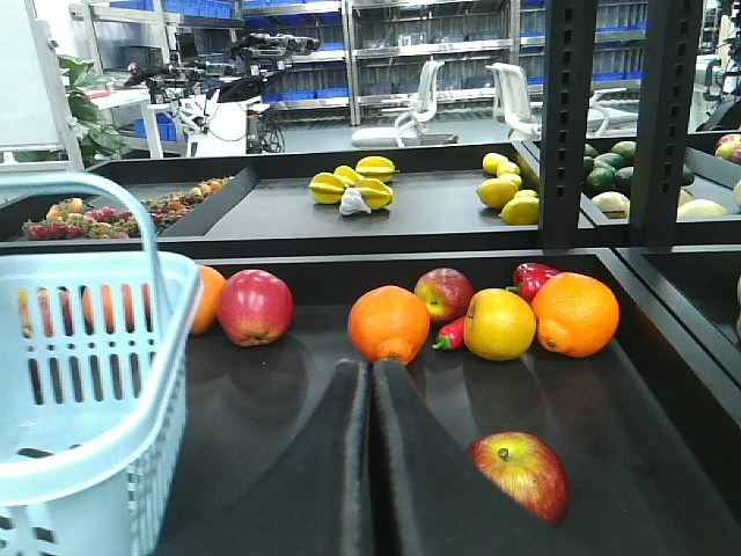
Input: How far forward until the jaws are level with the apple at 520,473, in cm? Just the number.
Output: 21.9
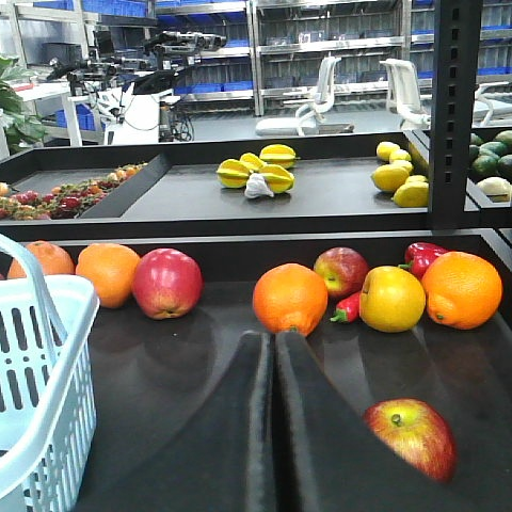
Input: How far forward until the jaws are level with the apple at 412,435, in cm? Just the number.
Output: 21.8
